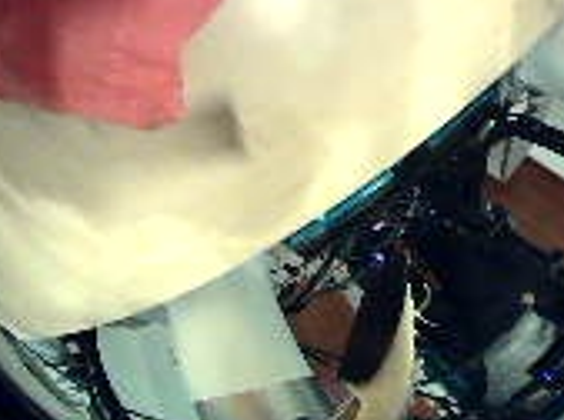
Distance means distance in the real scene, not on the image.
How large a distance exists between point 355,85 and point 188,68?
0.235 feet

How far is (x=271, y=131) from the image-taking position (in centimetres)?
10.8

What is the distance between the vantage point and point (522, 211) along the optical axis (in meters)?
1.045

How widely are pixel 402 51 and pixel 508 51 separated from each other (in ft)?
0.425

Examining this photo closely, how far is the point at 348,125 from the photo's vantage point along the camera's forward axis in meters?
0.119

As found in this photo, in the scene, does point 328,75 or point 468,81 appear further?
point 468,81

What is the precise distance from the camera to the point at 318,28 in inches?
2.99

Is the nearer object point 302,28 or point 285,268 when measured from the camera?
point 302,28

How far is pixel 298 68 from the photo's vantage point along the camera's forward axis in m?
0.087

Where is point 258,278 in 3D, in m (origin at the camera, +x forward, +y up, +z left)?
(0.238, -0.060, 0.021)

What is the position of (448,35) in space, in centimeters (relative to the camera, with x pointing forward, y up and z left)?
(9.2, 8.7, -8.9)

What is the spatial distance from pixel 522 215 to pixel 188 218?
157.9 centimetres

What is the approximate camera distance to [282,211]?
0.154m

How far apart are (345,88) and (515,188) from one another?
1.549m

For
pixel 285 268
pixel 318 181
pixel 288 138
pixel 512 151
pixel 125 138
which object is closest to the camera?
pixel 125 138

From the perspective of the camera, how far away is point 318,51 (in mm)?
84

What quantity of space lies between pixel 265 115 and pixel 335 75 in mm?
34

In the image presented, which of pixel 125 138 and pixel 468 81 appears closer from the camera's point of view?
pixel 125 138

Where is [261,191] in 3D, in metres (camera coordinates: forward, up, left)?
(0.135, 0.009, 0.010)

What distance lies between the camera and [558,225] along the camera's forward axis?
88.9 cm

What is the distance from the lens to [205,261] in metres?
0.169

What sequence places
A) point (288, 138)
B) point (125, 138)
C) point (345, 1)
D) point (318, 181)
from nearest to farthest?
point (345, 1), point (125, 138), point (288, 138), point (318, 181)
